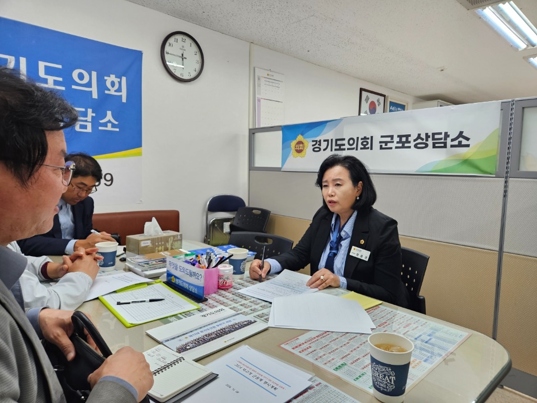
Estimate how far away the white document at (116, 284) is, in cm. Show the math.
Endpoints: (84, 300), (151, 280)
True span: about 29.2 cm
Span in the image = sqrt((151 - 84)^2 + (300 - 280)^2) = 70 px
Focal length: about 330 px
Depth = focal length * true span / span in the image = 330 * 29.2 / 70 = 137.7 cm
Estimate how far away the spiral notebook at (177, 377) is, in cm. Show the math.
Endpoints: (151, 372), (212, 372)
True span: about 14.1 cm
Span in the image = 212 - 151 = 61 px
Depth = focal length * true span / span in the image = 330 * 14.1 / 61 = 76.3 cm
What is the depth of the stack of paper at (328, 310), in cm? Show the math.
Endpoints: (269, 318), (375, 325)
True span: about 36.4 cm
Span in the image = sqrt((375 - 269)^2 + (325 - 318)^2) = 106 px
Depth = focal length * true span / span in the image = 330 * 36.4 / 106 = 113.3 cm
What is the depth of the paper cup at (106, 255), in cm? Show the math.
Endpoints: (106, 241), (106, 271)
True span: about 14.0 cm
Span in the image = 271 - 241 = 30 px
Depth = focal length * true span / span in the image = 330 * 14.0 / 30 = 154.0 cm
